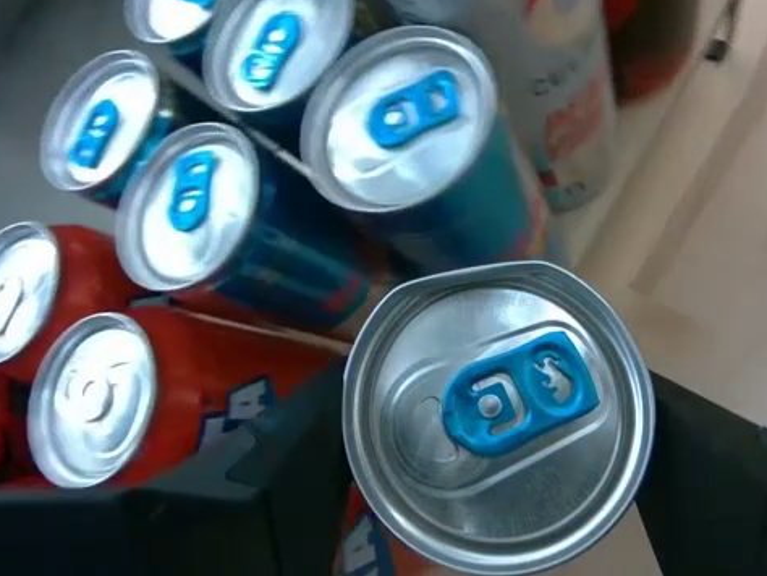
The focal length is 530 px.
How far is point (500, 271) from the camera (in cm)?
9.3
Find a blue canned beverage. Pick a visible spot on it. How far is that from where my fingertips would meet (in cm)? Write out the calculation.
Where the fingertips would meet: at (485, 383), depth ~ 11.0 cm
Blue canned beverage: at (120, 107), depth ~ 17.2 cm
Forward = object depth - fingertip depth = 17.2 - 11.0 = 6.2 cm
Right of the fingertips ~ -11.5 cm
Down from the fingertips ~ -8.0 cm
Distance = sqrt(forward**2 + right**2 + down**2) = sqrt(6.2**2 + (-11.5)**2 + (-8.0)**2) = 15.3 cm
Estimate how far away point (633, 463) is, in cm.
8.2
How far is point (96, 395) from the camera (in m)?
0.164
